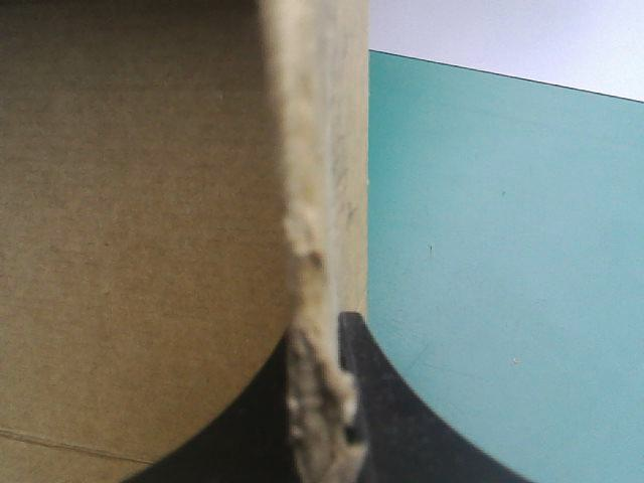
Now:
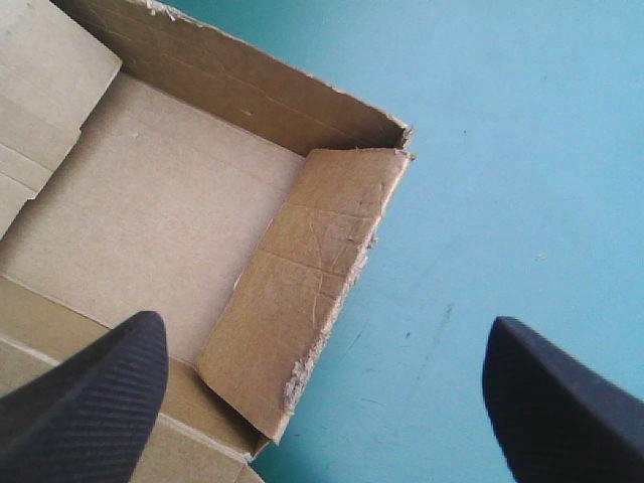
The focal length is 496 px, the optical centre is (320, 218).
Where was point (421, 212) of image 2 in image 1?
[387, 310]
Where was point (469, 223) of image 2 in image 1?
[435, 317]
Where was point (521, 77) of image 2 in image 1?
[477, 179]
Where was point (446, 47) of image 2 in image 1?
[404, 163]
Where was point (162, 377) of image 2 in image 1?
on the gripper
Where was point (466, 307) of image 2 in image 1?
[436, 401]
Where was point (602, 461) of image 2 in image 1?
on the gripper
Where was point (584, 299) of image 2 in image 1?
[565, 389]
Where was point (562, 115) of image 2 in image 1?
[522, 208]
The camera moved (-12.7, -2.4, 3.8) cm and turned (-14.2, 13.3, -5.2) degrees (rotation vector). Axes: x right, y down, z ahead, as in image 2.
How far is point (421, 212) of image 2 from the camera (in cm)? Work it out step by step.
In image 1: (387, 310)
Lens distortion: small
With the camera's turn undone = (387, 310) rotated by (14.2, -13.3, 5.2) degrees = (268, 186)
Disparity in x = 268 - 421 = -153 px
Pixels from centre = 268 - 320 = -52 px
Depth = (focal length * move right - pixels from centre * move ahead) / disparity = (496 * (-12.7) - (-52) * 3.8) / (-153) = (-6299.2 - (-197.6)) / (-153) = -6101.6 / (-153) = 39.9 cm
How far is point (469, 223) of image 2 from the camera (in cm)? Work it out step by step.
In image 1: (435, 317)
Lens distortion: small
With the camera's turn undone = (435, 317) rotated by (14.2, -13.3, 5.2) degrees = (313, 196)
Disparity in x = 313 - 469 = -156 px
Pixels from centre = 313 - 320 = -7 px
Depth = (focal length * move right - pixels from centre * move ahead) / disparity = (496 * (-12.7) - (-7) * 3.8) / (-156) = (-6299.2 - (-26.6)) / (-156) = -6272.6 / (-156) = 40.2 cm
